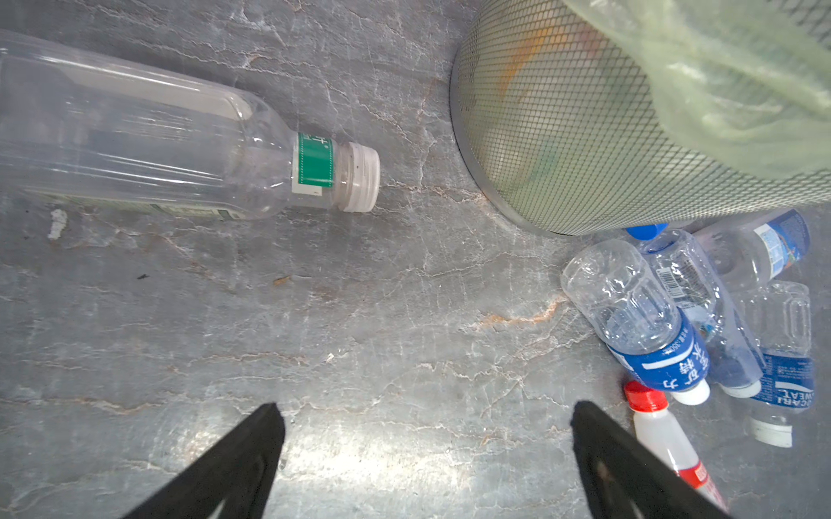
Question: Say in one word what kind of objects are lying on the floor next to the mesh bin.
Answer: Bottles

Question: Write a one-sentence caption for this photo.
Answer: Empty plastic bottles lie on a gray floor around a lined mesh bin, seen from above a gripper.

Question: Give the lateral move that would center the gripper on the pale-green bag near (723, 82). Tell me briefly.
Answer: Just about 9.5 centimetres right.

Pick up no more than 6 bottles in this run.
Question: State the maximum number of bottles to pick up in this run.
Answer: 6 bottles

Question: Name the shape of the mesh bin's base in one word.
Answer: Round

